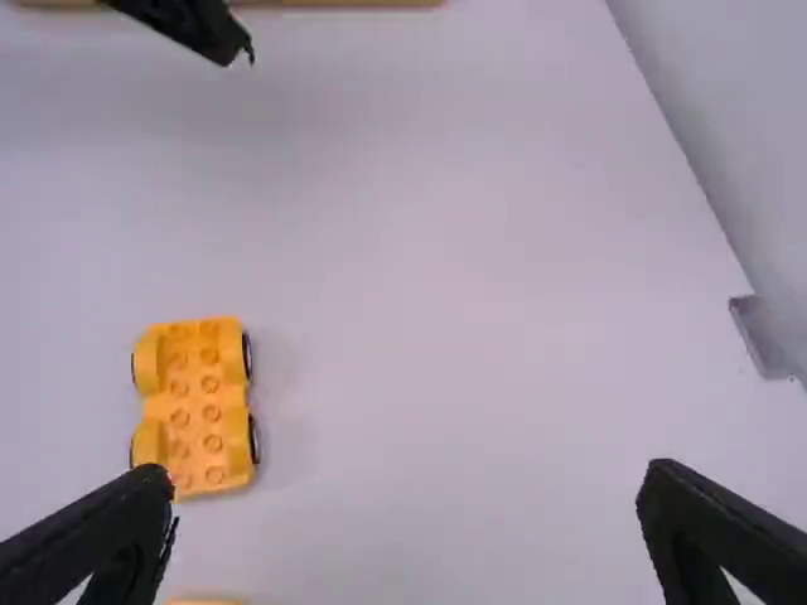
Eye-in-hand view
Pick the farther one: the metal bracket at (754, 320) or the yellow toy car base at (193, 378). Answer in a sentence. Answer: Of the pair the metal bracket at (754, 320) and the yellow toy car base at (193, 378), the one farther out is the metal bracket.
